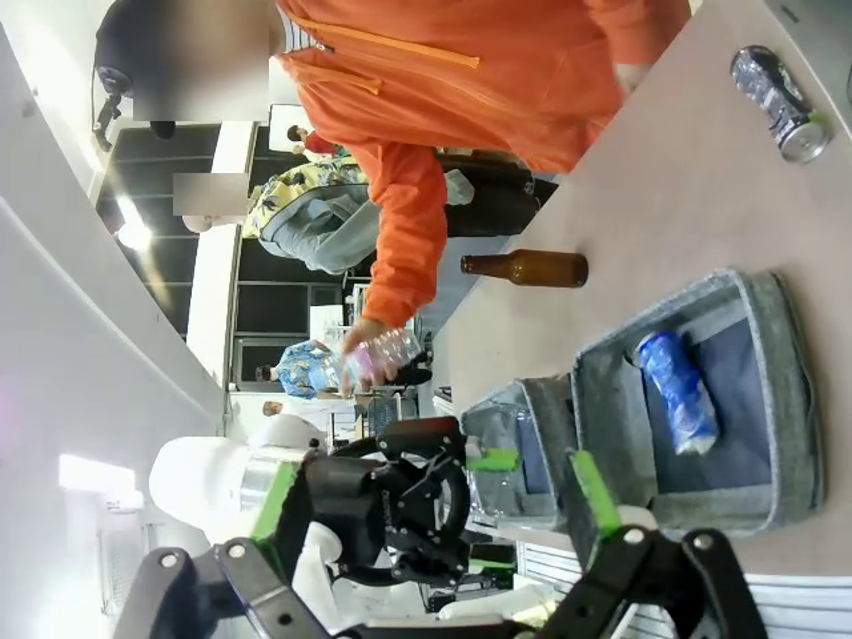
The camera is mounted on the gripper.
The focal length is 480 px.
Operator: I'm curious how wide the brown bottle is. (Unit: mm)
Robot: 52 mm.
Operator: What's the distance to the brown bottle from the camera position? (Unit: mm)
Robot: 673 mm.
